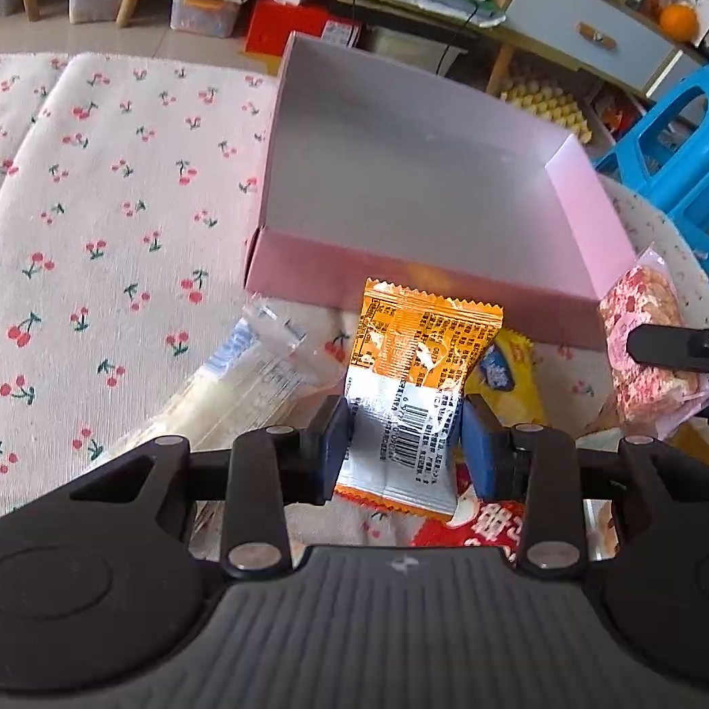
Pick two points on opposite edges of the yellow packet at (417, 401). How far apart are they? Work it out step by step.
Actual size ≈ 3.1 cm
Edges: (346, 386), (457, 410)
Apparent size = √((457 − 346)² + (410 − 386)²) = 114 px
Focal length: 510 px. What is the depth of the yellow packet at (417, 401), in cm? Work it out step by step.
Depth = focal length × actual size / apparent size = 510 × 3.1 / 114 = 13.9 cm
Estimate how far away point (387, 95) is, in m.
0.36
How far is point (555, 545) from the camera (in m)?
0.06
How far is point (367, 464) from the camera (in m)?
0.14
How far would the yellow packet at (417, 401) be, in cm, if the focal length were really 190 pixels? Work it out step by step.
Depth = focal length × actual size / apparent size = 190 × 3.1 / 114 = 5.2 cm
